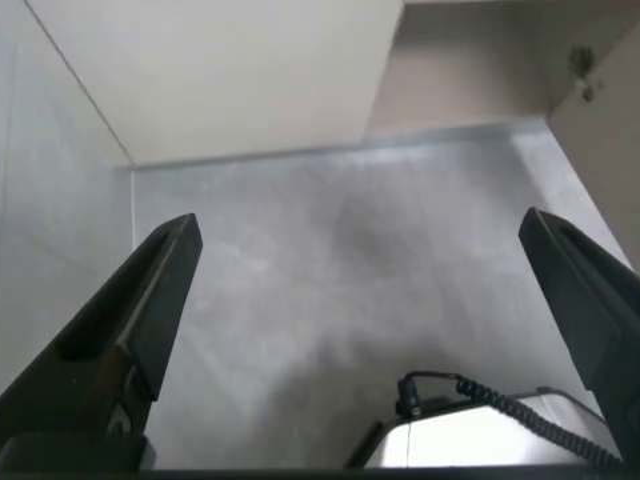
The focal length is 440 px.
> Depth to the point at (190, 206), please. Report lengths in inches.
32.5 in
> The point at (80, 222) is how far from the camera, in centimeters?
57.1 cm
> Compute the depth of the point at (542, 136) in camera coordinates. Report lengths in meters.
0.970 m
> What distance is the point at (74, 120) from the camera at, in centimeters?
57.2 cm
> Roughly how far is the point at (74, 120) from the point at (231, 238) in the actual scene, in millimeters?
329 mm
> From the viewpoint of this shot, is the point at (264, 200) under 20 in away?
no
